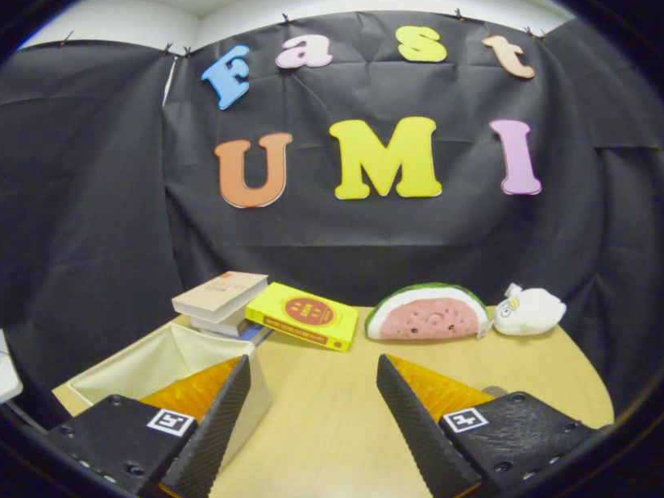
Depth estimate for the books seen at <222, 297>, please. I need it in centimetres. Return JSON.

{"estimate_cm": 62.8}

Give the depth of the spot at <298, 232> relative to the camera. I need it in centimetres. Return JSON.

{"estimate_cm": 92.7}

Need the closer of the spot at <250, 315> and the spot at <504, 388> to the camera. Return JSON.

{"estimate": "spot at <504, 388>"}

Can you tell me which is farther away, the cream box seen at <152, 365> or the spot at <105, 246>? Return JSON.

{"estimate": "spot at <105, 246>"}

